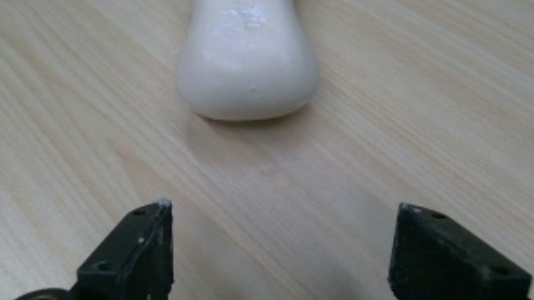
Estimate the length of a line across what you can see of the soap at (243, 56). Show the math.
Physical size ≈ 4.7 cm
Endpoints: (179, 56), (314, 56)
Apparent size = 314 - 179 = 135 px
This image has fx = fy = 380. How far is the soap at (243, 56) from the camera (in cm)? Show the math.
Distance = focal length · physical size / apparent size = 380 · 4.7 / 135 = 13.2 cm
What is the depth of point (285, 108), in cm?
13.4
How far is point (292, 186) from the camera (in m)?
0.136
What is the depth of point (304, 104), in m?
0.139
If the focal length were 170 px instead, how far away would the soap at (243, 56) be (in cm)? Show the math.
Distance = focal length · physical size / apparent size = 170 · 4.7 / 135 = 5.9 cm
